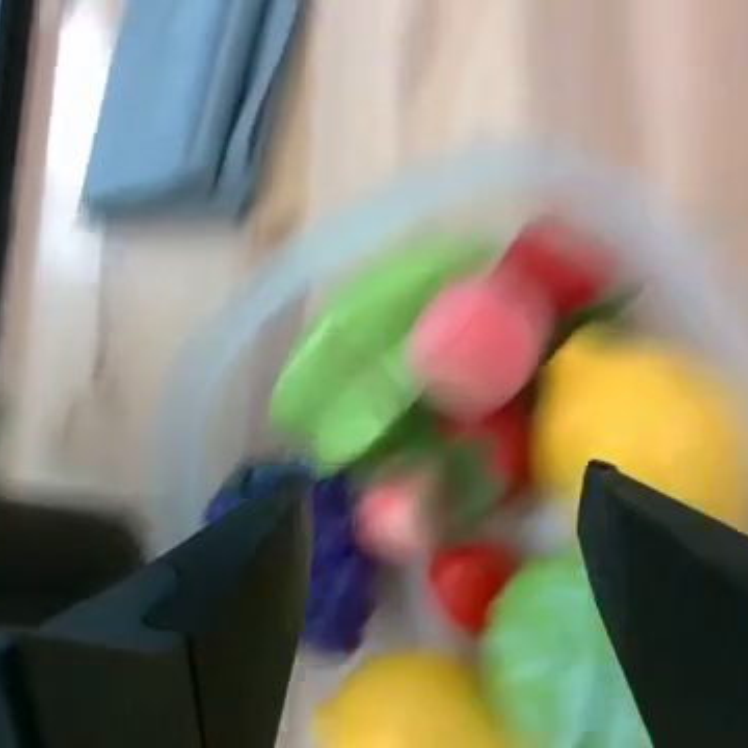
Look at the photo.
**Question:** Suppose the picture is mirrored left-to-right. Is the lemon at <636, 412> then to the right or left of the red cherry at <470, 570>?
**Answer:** Left.

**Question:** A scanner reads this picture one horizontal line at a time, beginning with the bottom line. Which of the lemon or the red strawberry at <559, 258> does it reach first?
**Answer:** The lemon.

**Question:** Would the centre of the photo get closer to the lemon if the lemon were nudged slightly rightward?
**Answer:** No.

